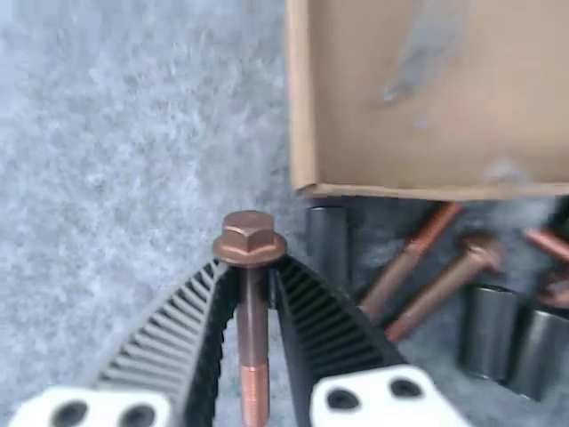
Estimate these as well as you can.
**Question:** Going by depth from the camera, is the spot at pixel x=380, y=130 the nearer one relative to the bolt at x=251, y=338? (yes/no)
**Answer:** No.

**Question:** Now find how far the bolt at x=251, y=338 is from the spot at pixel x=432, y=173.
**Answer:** Around 3.8 inches.

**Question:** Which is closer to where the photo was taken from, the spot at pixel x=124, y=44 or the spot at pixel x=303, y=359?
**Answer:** The spot at pixel x=303, y=359.

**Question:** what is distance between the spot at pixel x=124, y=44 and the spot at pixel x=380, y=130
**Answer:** Around 4.2 inches.

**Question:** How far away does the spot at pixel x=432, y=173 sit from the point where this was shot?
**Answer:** Around 6.3 inches.

